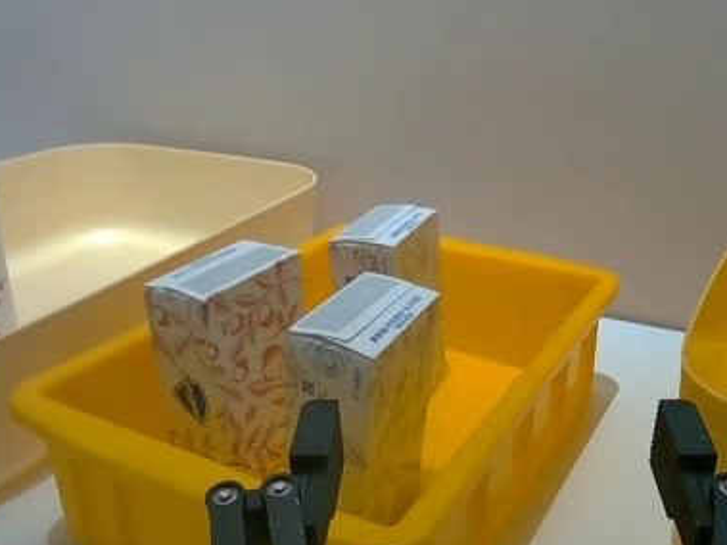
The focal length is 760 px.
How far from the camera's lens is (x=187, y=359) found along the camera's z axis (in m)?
0.320

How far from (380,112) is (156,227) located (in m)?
0.231

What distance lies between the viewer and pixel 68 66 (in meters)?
0.680

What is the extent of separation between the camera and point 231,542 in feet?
0.473

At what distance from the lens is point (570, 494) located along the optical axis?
13.46 inches

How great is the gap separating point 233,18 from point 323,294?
9.73 inches

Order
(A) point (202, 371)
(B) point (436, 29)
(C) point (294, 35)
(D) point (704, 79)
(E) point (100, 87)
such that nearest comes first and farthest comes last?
1. (A) point (202, 371)
2. (D) point (704, 79)
3. (B) point (436, 29)
4. (C) point (294, 35)
5. (E) point (100, 87)

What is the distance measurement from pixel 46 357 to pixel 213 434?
0.286 ft

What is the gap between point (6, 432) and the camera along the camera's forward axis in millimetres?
353

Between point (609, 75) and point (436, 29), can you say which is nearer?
point (609, 75)

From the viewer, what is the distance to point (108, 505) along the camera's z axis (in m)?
0.296

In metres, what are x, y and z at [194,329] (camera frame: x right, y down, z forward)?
(-0.066, 0.023, 0.310)

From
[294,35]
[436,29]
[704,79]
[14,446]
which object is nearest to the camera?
[14,446]

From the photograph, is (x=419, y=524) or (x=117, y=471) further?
(x=117, y=471)

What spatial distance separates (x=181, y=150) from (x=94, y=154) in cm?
8.0

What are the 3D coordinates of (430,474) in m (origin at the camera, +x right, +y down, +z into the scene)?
(0.032, 0.096, 0.358)

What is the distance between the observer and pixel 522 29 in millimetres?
471

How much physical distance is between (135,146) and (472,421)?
39.5cm

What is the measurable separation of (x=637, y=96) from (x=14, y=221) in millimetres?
472

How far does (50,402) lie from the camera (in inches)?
11.73

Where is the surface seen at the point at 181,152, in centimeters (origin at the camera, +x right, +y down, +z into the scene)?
(-14.5, -9.7, 62.8)

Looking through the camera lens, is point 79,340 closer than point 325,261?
Yes

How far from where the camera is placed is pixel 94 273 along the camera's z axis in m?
0.603
